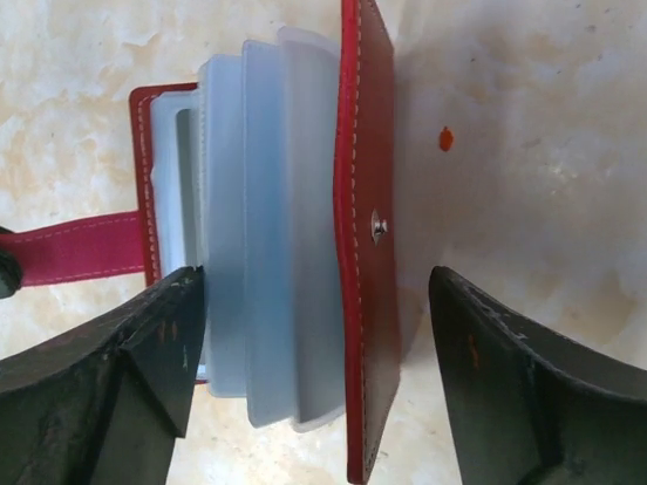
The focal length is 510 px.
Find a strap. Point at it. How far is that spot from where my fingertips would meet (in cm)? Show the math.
Where the fingertips would meet: at (314, 277), depth: about 14.9 cm
Strap: at (84, 250), depth: about 16.3 cm
Forward = object depth - fingertip depth = 16.3 - 14.9 = 1.4 cm
Right of the fingertips: about -7.4 cm
Down from the fingertips: about -0.7 cm
Straight-line distance = sqrt(forward^2 + right^2 + down^2) = sqrt(1.4^2 + (-7.4)^2 + (-0.7)^2) = 7.6 cm
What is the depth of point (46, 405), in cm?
6.6
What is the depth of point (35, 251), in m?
0.154
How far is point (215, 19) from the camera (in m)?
0.210
